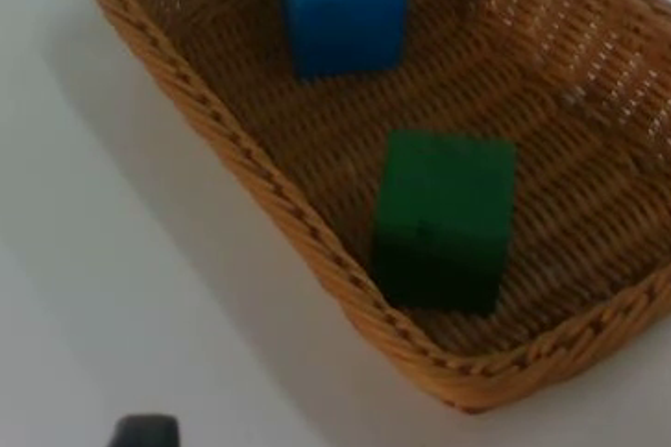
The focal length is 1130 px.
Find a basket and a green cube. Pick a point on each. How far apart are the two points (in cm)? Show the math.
Basket: pixel (657, 144), depth ≈ 48.6 cm
Green cube: pixel (448, 191), depth ≈ 42.3 cm
Gap in the image plane ≈ 10.3 cm
Depth gap = 48.6 - 42.3 = 6.3 cm
Straight-line distance = sqrt(gap in the image plane^2 + depth gap^2) = sqrt(10.3^2 + 6.3^2) = 12.1 cm
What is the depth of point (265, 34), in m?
0.558
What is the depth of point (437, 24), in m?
0.557
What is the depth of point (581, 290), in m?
0.452
